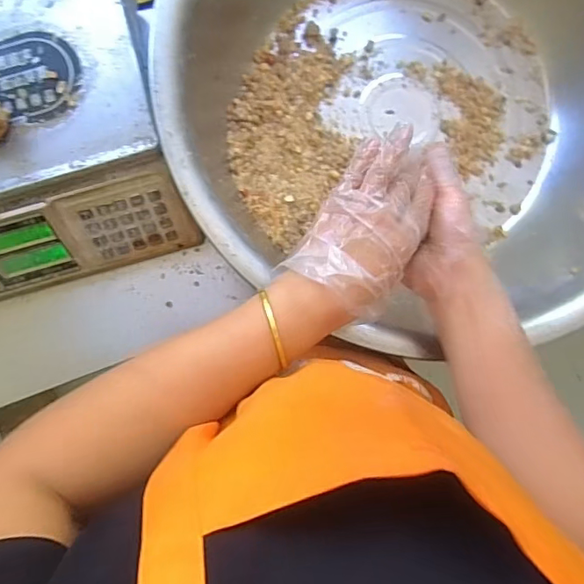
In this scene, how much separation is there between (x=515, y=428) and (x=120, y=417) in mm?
294

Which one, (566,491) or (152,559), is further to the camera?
(566,491)

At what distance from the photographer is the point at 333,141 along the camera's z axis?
63.4cm

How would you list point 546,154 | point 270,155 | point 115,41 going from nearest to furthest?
point 115,41 → point 270,155 → point 546,154

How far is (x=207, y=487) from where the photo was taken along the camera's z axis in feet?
0.78

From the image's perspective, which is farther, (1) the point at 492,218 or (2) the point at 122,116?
(1) the point at 492,218

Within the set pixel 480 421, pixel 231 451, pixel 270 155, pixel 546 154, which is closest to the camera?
pixel 231 451

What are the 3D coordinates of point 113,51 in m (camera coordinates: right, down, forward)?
(-0.188, -0.256, 0.502)

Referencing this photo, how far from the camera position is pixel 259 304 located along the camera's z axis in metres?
0.37

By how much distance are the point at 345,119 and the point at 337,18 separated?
5.35 inches

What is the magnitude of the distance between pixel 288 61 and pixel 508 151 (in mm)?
310

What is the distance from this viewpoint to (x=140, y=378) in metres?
0.34

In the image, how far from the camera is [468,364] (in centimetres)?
42.4

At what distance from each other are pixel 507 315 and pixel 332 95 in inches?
14.71

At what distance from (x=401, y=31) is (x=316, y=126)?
6.79 inches

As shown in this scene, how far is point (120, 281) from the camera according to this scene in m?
0.63

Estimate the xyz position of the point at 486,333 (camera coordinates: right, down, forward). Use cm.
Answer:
(15.9, 3.1, 41.7)

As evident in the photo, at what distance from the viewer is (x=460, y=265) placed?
42.3 centimetres

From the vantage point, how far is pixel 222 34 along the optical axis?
1.820ft

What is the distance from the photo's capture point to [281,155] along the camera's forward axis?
0.59 meters

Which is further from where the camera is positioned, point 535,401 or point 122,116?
point 122,116

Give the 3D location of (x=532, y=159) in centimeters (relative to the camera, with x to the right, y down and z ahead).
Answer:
(31.5, -17.7, 65.3)

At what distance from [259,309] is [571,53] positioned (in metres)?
0.54
